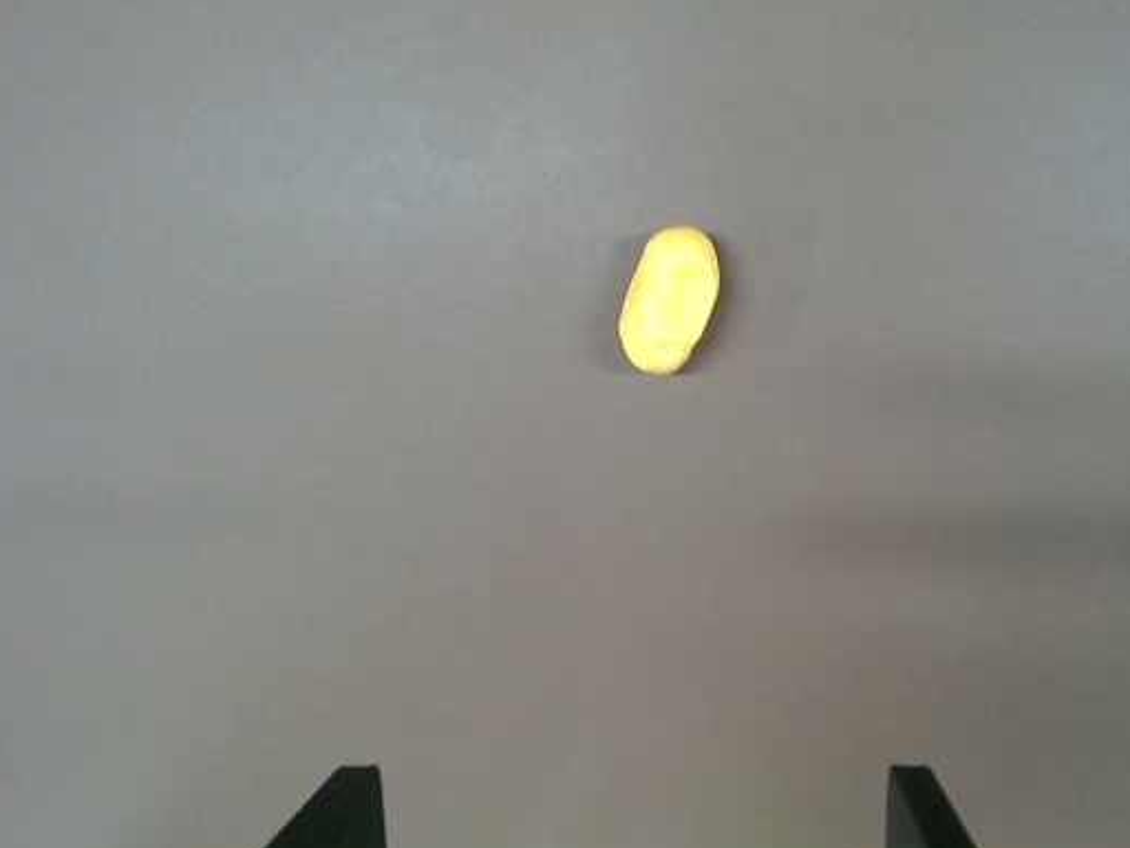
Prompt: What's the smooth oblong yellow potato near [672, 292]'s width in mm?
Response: 52 mm

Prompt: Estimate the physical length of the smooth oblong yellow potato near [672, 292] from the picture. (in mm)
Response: 92 mm

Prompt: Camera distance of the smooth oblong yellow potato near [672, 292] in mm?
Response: 523 mm

